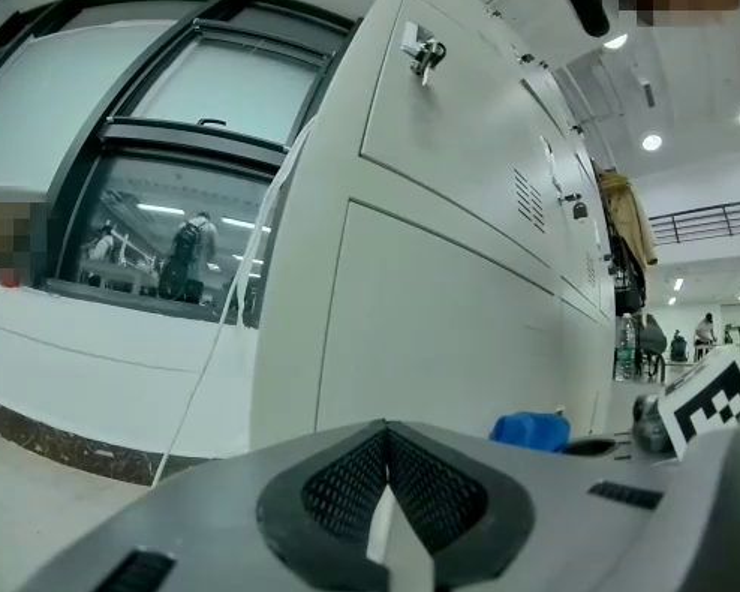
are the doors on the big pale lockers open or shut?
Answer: they're shut
Checking: how far is point [522, 209] from my camera right now? Round it.
Answer: 8 in
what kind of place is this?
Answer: it's an indoor room with a row of pale metal lockers next to a window.
Measure the straight-line distance from point [563, 165] to the cloth seen at [529, 430]. Round it.
Answer: 20 in
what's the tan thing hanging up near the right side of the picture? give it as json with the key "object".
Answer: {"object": "jacket"}
Point [563, 165] further away than point [412, 393]?
Answer: yep
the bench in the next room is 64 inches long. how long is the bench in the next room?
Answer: the bench in the next room is 64 inches long.
From where this photo was taken, how far away is the cloth seen at [529, 430]? Round it.
Answer: 5 in
